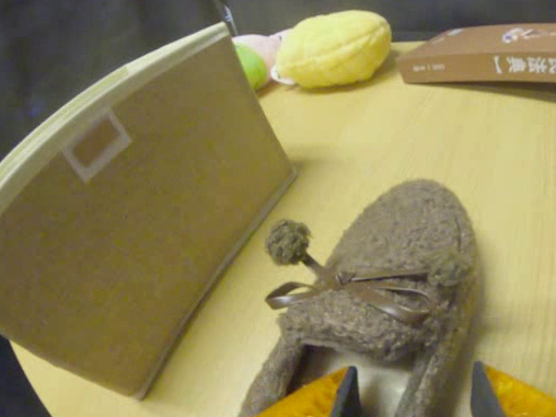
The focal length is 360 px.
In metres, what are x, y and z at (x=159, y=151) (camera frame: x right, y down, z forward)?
(-0.083, -0.043, 0.232)

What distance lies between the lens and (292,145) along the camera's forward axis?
1.312 ft

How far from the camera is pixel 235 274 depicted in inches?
11.08

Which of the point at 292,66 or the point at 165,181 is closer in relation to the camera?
the point at 165,181

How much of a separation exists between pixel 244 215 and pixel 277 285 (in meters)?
0.080

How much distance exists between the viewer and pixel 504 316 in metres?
0.160

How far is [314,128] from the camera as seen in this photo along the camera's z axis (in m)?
0.411

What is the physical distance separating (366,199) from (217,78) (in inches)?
6.39

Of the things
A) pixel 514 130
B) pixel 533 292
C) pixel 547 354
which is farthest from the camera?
pixel 514 130

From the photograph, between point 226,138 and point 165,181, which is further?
point 226,138

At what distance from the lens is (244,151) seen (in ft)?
0.966

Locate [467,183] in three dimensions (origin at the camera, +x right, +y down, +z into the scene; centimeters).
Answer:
(14.4, -2.5, 24.8)

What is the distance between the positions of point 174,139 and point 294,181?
140mm

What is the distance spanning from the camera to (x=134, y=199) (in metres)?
0.223

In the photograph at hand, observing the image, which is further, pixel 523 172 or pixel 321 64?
pixel 321 64

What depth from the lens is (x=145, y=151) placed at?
22.4cm

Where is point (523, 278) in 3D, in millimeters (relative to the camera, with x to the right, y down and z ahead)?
(141, 47, 170)

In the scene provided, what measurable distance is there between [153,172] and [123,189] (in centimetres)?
2.6

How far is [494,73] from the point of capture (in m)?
0.314

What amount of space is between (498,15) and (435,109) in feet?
1.473

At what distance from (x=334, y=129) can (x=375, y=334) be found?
30.6 centimetres

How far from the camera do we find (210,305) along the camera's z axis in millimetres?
268

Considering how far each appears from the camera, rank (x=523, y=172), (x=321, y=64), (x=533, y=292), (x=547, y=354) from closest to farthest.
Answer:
(x=547, y=354) → (x=533, y=292) → (x=523, y=172) → (x=321, y=64)
